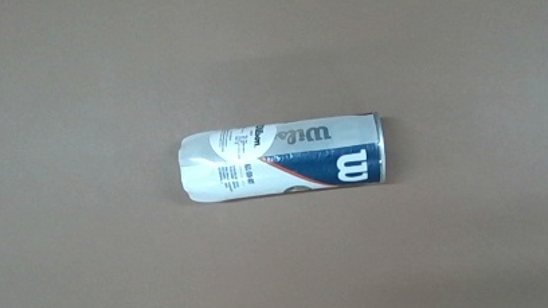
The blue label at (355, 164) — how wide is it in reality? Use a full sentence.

The width across the blue label at (355, 164) works out to 1.3 in.

